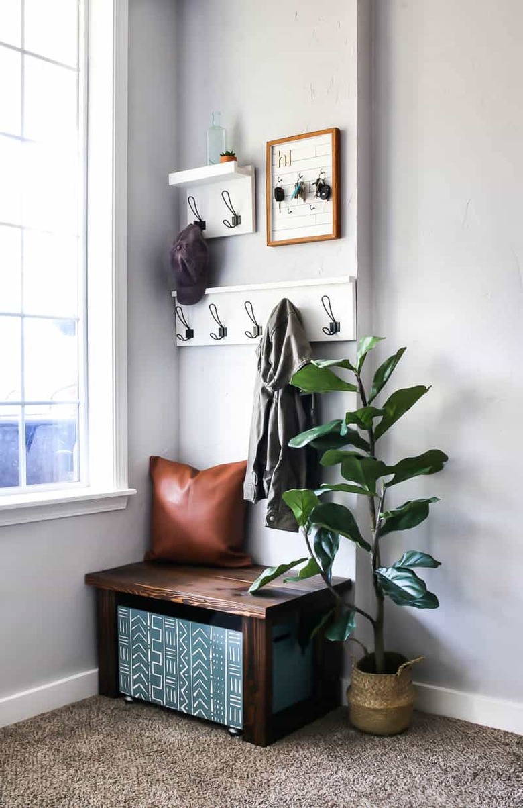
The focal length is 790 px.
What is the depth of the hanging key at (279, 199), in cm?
304.3
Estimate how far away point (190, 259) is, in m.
3.205
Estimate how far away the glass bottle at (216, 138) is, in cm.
320.1
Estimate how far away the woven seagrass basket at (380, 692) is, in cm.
264.3
